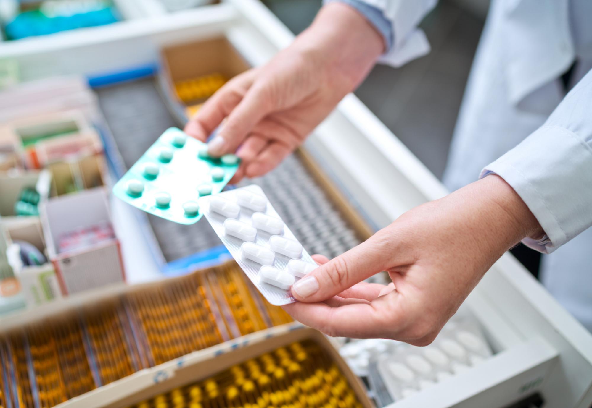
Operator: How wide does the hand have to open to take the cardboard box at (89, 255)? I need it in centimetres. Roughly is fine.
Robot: I'd say 5 cm.
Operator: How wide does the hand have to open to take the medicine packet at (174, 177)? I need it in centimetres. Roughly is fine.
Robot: I'd say 7 cm.
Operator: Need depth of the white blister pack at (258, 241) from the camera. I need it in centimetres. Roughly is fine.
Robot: The depth is 41 cm.
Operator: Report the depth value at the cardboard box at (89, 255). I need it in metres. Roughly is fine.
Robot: It's roughly 0.50 m from the lens.
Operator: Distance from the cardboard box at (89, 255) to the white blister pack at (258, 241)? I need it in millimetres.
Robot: I get 167 mm.
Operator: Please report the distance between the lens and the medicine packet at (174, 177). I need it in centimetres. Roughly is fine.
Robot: Roughly 46 cm from the viewpoint.
